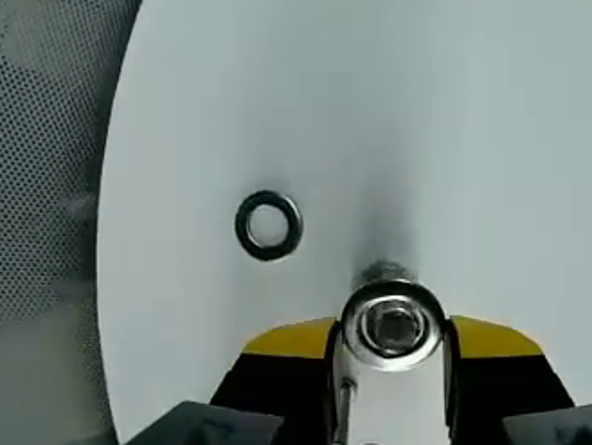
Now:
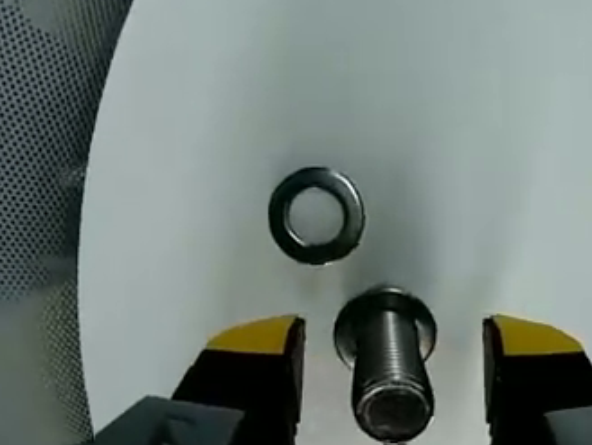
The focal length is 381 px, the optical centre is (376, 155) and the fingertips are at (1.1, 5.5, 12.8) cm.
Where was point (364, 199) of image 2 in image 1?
[303, 213]
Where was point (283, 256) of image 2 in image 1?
[248, 256]
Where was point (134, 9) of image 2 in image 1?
[126, 62]
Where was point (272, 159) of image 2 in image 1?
[246, 182]
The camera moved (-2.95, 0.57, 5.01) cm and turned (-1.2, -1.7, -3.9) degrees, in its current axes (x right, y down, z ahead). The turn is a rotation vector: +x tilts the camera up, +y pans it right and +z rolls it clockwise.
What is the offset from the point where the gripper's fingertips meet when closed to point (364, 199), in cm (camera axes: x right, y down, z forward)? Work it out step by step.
Same point in image 1: (303, 213)
Lens distortion: small
With the camera's turn undone = (303, 213) rotated by (1.2, 1.7, 3.9) degrees = (311, 200)
Shift in x = 311 − 364 = -53 px
Pixels from centre = 311 − 376 = -65 px
Depth = (focal length × move right − pixels from centre × move ahead) ÷ shift = (381 × (-2.95) − (-65) × 5.01) ÷ (-53) = (-1123.95 − (-325.65)) ÷ (-53) = -798.3 ÷ (-53) = 15.1 cm
Right of the camera = (x − centre x) × depth ÷ focal length = (364 − 376) × 15.1 ÷ 381 = -0.5 cm
Down from the camera = (y − centre y) × depth ÷ focal length = (199 − 155) × 15.1 ÷ 381 = 1.7 cm
From the fingertips = (right, down, depth) − fingertips = (-0.5, 1.7, 15.1) − (1.1, 5.5, 12.8) = (-1.6, -3.8, 2.3) cm
Between the fingers? no
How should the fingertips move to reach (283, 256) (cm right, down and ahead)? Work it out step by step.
Same point in image 1: (248, 256)
Lens distortion: too large to triangulate
Estimated depth ≈ 14.1 cm
Right of the camera ≈ -3.6 cm
Down from the camera ≈ 3.9 cm
From the fingertips = (right, down, depth) − fingertips = (-3.6, 3.9, 14.1) − (1.1, 5.5, 12.8) = (-4.7, -1.6, 1.3) cm
Between the fingers? maybe
